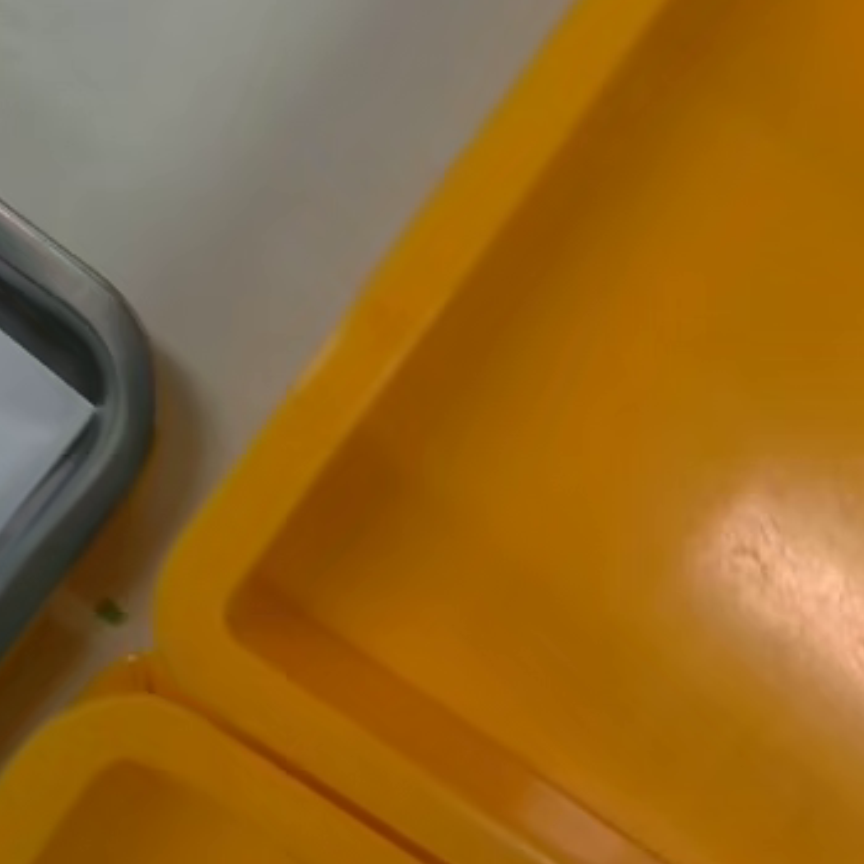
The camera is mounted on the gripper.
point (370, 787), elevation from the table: 0.07 m.
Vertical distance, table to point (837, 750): 0.00 m.
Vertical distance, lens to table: 0.28 m.
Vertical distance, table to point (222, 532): 0.07 m.
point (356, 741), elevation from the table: 0.07 m.
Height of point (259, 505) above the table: 0.07 m.
